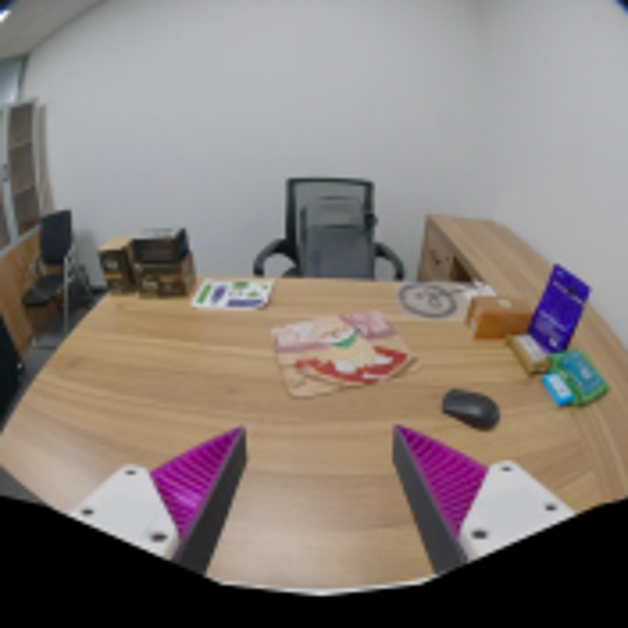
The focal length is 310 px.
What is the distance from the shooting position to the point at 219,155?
1658mm

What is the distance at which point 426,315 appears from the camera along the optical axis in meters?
0.718

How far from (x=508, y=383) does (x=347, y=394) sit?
1.085ft

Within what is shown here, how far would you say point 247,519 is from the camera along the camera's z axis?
13.22 inches

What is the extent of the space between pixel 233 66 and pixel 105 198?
1291mm

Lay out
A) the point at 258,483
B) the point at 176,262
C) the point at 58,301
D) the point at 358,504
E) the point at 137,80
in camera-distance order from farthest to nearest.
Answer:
the point at 58,301
the point at 137,80
the point at 176,262
the point at 258,483
the point at 358,504

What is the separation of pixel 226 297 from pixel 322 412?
16.57 inches

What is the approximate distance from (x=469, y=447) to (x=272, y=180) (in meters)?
1.734

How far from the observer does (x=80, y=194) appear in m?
1.751

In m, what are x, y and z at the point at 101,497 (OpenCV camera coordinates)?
(-0.072, 0.061, 0.071)

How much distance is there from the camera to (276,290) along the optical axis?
0.811m

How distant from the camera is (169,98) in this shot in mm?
1428

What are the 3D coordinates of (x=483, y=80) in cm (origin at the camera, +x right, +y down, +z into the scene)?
(101.5, -141.8, 125.1)

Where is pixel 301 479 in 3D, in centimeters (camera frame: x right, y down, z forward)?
(-1.8, 23.0, 39.1)

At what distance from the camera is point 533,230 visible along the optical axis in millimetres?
1160

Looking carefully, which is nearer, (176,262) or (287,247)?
(176,262)

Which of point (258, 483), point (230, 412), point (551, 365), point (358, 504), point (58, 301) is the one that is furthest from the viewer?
point (58, 301)

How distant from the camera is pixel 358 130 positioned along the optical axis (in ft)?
5.074

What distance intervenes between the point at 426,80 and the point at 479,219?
886 mm

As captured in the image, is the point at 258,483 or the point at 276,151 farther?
the point at 276,151

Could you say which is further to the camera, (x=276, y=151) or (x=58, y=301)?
(x=58, y=301)

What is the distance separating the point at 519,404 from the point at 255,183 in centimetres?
176.2

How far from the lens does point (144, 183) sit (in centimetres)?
174.2
